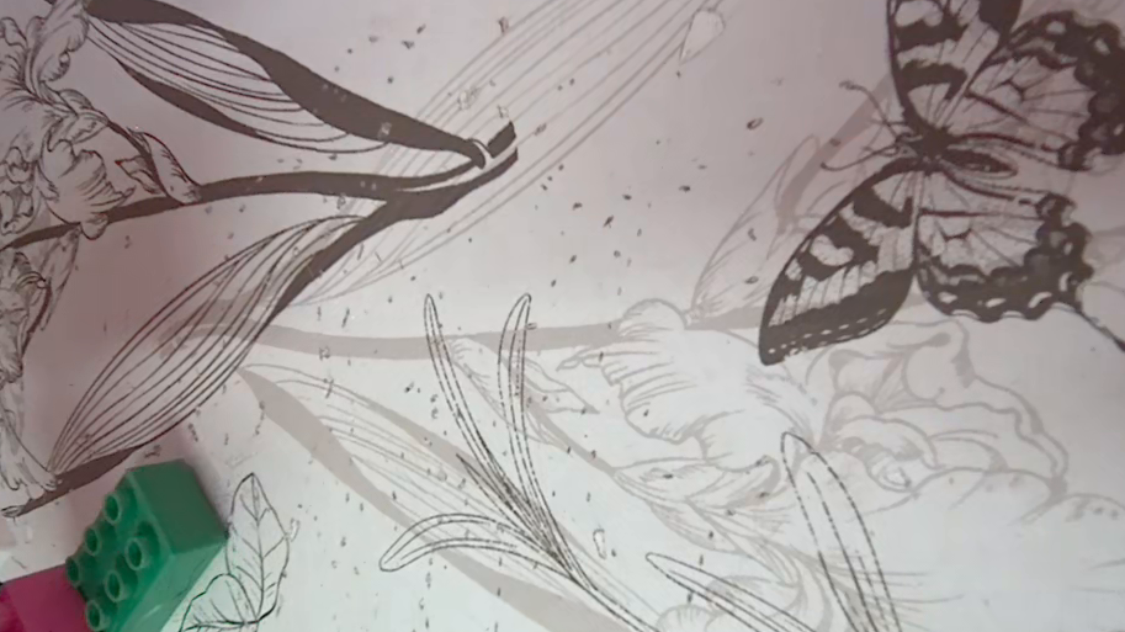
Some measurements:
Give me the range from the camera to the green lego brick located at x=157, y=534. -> The camera sees the green lego brick located at x=157, y=534 at a depth of 10.0 in.
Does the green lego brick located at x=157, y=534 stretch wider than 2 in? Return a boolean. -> False
